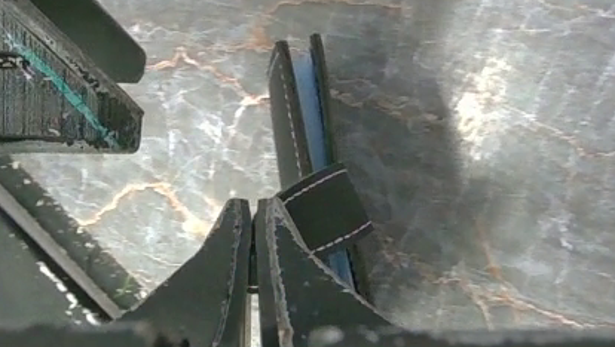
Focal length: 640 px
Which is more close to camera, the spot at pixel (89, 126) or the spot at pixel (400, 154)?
spot at pixel (89, 126)

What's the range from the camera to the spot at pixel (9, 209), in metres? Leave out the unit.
0.380

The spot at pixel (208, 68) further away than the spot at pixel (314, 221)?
Yes

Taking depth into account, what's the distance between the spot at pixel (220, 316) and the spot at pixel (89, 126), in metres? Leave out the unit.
0.097

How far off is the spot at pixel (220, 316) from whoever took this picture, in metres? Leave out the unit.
0.081

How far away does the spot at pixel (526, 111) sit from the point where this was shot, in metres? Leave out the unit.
0.223

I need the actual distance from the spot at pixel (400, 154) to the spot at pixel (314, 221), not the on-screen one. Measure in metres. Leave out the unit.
0.090

